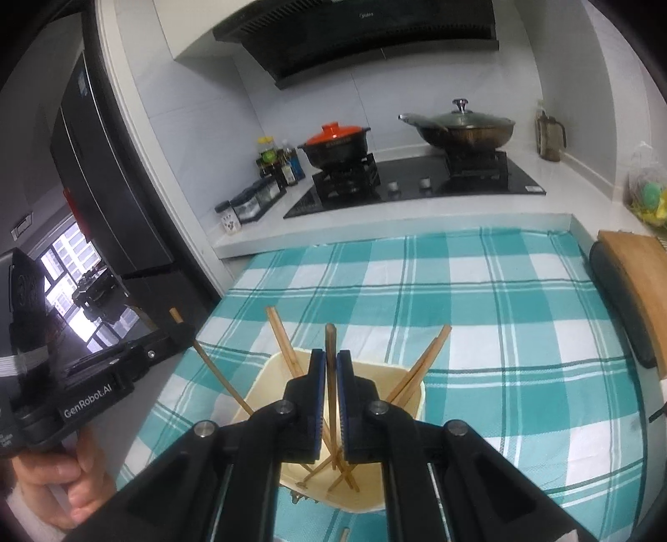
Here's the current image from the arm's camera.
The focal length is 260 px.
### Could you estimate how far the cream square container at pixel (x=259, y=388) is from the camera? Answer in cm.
~23.6cm

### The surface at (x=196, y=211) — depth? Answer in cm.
~70.5cm

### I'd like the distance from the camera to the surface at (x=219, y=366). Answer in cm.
~43.8cm

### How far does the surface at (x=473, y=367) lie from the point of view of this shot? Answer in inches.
~11.4in

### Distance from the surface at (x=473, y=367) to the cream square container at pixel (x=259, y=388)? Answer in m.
~0.266m

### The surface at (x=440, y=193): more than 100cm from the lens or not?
no

